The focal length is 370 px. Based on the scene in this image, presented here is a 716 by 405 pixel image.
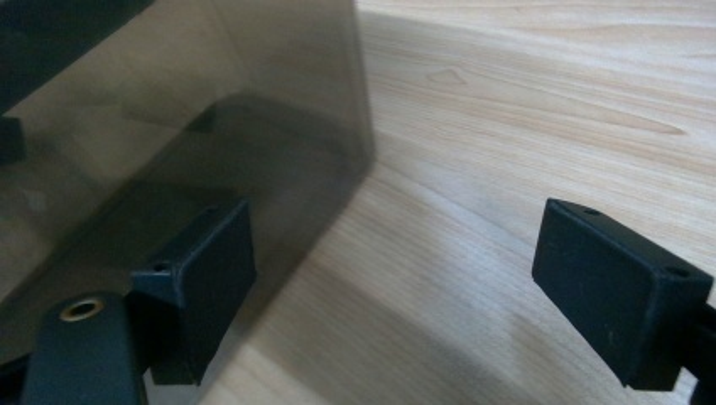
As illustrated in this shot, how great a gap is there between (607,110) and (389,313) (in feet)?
0.422

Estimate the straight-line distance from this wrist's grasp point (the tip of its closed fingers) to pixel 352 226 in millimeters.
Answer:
46

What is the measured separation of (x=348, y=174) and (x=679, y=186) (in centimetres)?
12.9

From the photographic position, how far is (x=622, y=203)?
13.5 cm

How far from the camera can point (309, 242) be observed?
15.8 centimetres

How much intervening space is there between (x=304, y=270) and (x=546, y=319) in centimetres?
9.0

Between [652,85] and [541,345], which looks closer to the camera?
[541,345]

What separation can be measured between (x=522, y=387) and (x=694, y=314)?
63mm

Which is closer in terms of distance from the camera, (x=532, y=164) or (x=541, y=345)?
(x=541, y=345)

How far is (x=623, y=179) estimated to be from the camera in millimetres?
140

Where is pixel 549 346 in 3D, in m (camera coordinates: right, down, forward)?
(0.061, 0.046, 0.115)

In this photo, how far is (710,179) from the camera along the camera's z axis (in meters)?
0.132

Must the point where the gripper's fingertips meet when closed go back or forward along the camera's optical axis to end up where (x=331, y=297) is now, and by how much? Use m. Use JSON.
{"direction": "forward", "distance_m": 0.029}

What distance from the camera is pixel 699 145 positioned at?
14.0 cm

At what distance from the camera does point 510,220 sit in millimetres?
142

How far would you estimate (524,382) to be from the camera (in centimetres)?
11.2

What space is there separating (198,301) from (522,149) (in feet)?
0.464

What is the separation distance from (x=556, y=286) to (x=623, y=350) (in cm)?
2.2

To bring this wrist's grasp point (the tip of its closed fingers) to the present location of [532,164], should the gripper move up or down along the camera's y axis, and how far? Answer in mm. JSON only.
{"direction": "up", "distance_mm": 22}

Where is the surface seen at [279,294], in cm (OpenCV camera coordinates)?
(-3.1, 3.7, 14.7)

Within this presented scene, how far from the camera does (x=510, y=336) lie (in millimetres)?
120

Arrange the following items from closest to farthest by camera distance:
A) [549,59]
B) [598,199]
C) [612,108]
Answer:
[598,199] → [612,108] → [549,59]

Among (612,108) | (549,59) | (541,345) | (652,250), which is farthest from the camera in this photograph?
(549,59)

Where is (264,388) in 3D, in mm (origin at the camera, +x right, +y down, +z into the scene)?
(-33, 66, 129)

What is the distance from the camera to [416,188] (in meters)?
0.160

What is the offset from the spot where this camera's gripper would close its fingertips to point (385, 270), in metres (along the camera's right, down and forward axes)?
(0.002, 0.020, 0.030)
